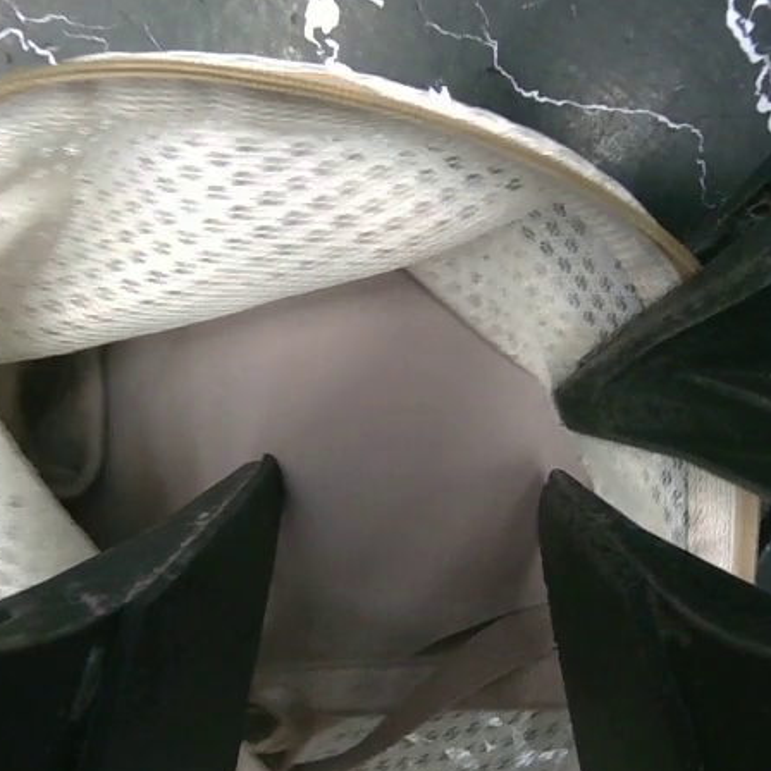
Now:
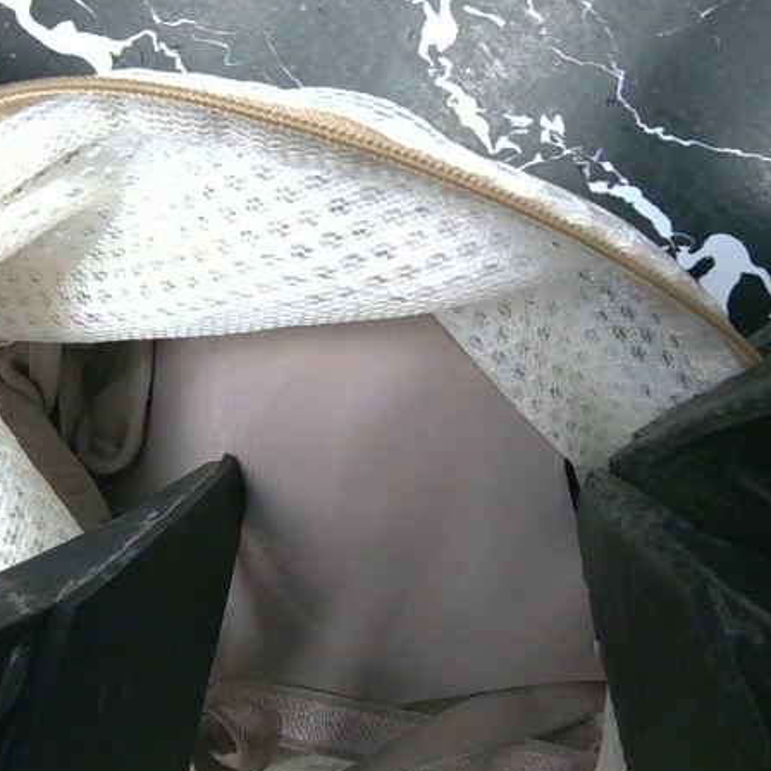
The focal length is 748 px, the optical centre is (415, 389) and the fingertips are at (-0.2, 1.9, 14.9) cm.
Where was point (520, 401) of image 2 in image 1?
[500, 339]
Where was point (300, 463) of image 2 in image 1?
[299, 443]
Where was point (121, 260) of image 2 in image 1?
[102, 258]
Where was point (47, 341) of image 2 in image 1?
[16, 360]
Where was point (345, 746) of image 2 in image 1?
[372, 704]
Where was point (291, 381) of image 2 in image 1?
[270, 361]
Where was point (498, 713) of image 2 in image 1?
[504, 641]
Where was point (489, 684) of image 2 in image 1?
[494, 611]
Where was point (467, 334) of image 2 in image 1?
[445, 281]
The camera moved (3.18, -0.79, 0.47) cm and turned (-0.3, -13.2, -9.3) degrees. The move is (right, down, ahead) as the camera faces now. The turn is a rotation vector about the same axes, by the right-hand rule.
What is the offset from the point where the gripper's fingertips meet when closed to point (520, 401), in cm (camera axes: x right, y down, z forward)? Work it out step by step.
Match in image 1: (500, 339)
Lens distortion: small
Corrected for the turn = (500, 339) rotated by (0.3, 13.2, 9.3) degrees = (690, 362)
Disparity in x = 690 - 520 = 170 px
Pixels from centre = 690 - 415 = 275 px
Depth = (focal length * move right - pixels from centre * move ahead) / disparity = (748 * 3.18 - 275 * 0.47) / 170 = (2378.64 - 129.25) / 170 = 2249.39 / 170 = 13.2 cm
Right of the camera = (x - centre x) * depth / focal length = (520 - 415) * 13.2 / 748 = 1.9 cm
Down from the camera = (y - centre y) * depth / focal length = (401 - 389) * 13.2 / 748 = 0.2 cm
Offset = (right, down, depth) - fingertips = (1.9, 0.2, 13.2) - (-0.2, 1.9, 14.9) = (2.1, -1.7, -1.7) cm
Between the fingers? no
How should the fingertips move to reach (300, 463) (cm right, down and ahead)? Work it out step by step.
Match in image 1: (299, 443)
Lens distortion: small
Corrected for the turn = (299, 443) rotated by (0.3, 13.2, 9.3) degrees = (465, 433)
Disparity in x = 465 - 300 = 165 px
Pixels from centre = 465 - 415 = 50 px
Depth = (focal length * move right - pixels from centre * move ahead) / disparity = (748 * 3.18 - 50 * 0.47) / 165 = (2378.64 - 23.5) / 165 = 2355.14 / 165 = 14.3 cm
Right of the camera = (x - centre x) * depth / focal length = (300 - 415) * 14.3 / 748 = -2.2 cm
Down from the camera = (y - centre y) * depth / focal length = (463 - 389) * 14.3 / 748 = 1.4 cm
Offset = (right, down, depth) - fingertips = (-2.2, 1.4, 14.3) - (-0.2, 1.9, 14.9) = (-2.0, -0.5, -0.6) cm
Between the fingers? yes
